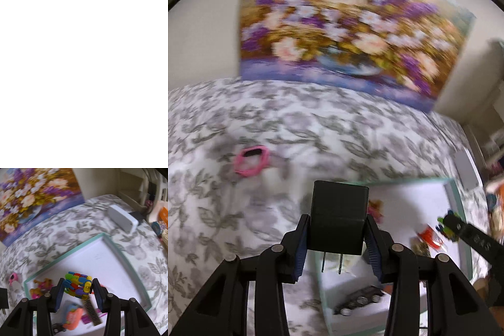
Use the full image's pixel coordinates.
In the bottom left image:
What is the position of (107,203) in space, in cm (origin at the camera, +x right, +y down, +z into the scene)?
(11.3, -23.1, 31.3)

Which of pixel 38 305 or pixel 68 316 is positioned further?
pixel 68 316

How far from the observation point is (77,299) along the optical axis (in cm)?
16.6

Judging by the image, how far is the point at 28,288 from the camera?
0.190 m

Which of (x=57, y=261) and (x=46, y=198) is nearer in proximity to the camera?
(x=57, y=261)

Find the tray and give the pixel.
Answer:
[121, 250]

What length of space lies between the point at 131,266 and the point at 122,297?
0.248 ft

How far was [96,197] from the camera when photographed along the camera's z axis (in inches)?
13.84

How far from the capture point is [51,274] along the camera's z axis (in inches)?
8.22

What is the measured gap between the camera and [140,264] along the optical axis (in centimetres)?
17.3

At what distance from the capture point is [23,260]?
0.263 meters

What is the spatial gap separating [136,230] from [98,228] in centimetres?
13.2

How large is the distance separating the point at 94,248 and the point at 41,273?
0.169m

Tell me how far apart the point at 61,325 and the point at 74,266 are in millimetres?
167

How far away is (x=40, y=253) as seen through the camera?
256 millimetres

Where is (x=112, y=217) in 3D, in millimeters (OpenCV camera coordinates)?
(102, -122, 254)

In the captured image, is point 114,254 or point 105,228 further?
point 105,228

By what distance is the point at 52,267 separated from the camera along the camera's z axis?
209 millimetres
